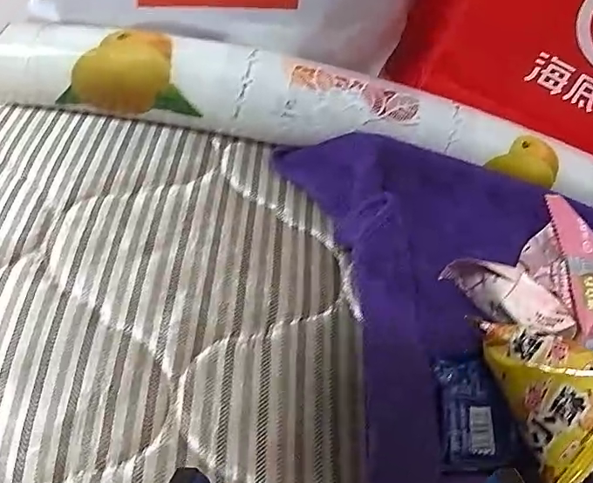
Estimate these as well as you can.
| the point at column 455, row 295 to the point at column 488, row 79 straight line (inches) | 6 |
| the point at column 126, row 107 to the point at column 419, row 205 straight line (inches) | 7 |
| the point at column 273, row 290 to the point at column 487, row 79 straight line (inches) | 9 |
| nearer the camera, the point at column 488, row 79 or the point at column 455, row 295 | point at column 455, row 295 |
